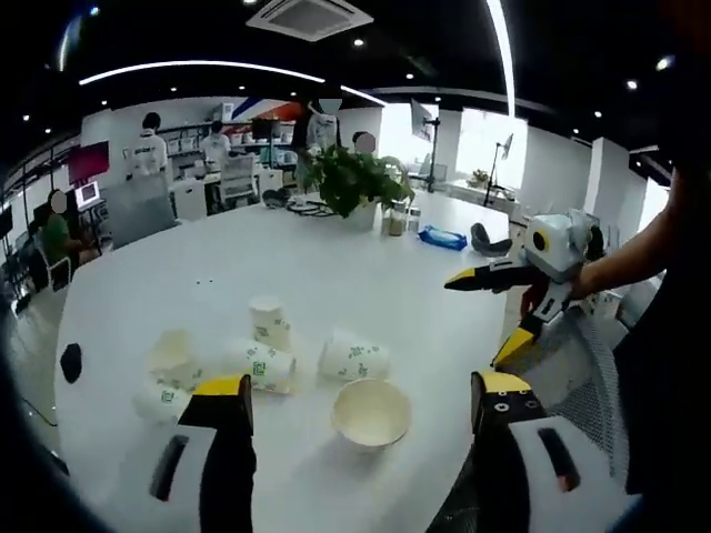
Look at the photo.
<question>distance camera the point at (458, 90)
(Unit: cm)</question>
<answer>It's about 364.5 cm away.</answer>
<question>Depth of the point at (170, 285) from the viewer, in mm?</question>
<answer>The camera is 441 mm from the point at (170, 285).</answer>
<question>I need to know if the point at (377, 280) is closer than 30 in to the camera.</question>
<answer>Yep</answer>
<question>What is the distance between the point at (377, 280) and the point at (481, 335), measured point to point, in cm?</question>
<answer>27.3 cm</answer>
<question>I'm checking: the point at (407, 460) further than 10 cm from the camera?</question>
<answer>Yep</answer>
